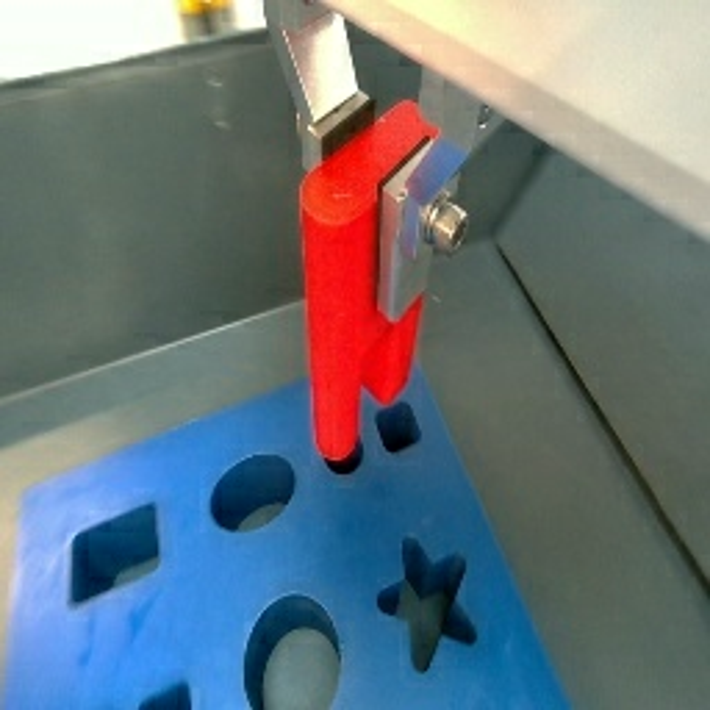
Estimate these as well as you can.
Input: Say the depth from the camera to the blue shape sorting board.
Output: 0.211 m.
